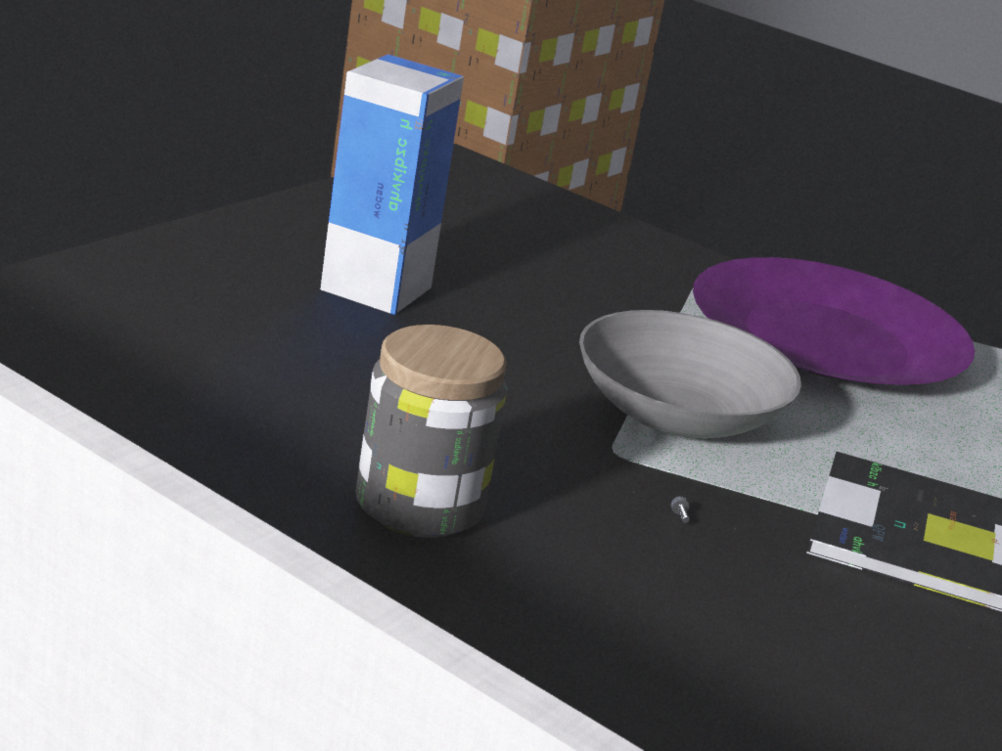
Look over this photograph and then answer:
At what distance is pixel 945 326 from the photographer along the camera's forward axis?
1492 mm

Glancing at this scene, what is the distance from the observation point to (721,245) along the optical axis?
4202mm

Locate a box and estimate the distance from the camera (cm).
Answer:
[390, 182], 133.5 cm

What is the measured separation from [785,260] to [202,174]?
2721 mm

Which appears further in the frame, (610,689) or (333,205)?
(333,205)

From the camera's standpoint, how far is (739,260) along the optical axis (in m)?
1.542

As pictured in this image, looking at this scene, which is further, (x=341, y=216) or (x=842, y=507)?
(x=341, y=216)

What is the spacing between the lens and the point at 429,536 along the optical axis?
3.560 ft

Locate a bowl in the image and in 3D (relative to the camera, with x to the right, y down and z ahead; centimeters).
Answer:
[687, 373], at (15.0, -0.2, 134.8)

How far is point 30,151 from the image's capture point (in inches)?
158.52

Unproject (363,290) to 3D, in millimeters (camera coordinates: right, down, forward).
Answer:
(-113, -70, 1383)

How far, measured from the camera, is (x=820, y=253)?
426.5 centimetres

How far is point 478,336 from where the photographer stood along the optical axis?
1.097m

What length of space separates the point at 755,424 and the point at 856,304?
0.342 m

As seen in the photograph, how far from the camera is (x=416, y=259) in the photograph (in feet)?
4.542

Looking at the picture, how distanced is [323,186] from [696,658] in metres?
0.747

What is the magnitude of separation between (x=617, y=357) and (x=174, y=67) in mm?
3669

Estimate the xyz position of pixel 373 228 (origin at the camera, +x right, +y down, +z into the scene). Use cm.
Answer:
(-10.3, -11.9, 135.7)
